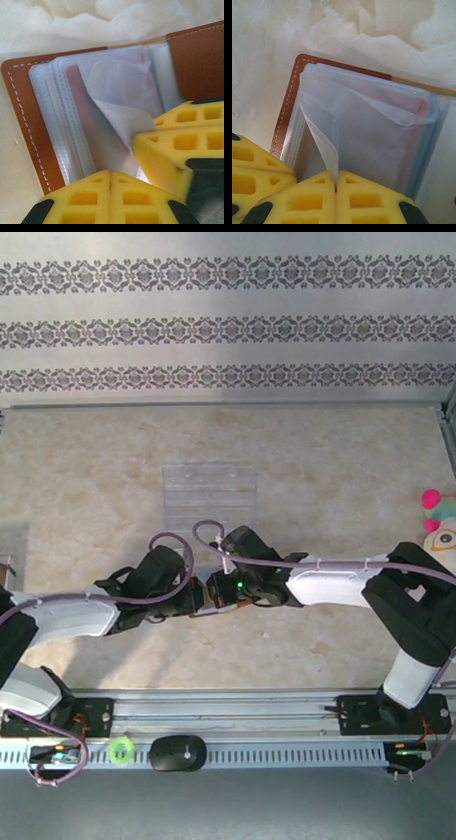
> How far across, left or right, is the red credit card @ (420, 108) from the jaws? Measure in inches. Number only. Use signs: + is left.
-1.5
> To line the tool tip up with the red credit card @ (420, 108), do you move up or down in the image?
up
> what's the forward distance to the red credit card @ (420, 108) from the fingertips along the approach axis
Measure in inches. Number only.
0.4
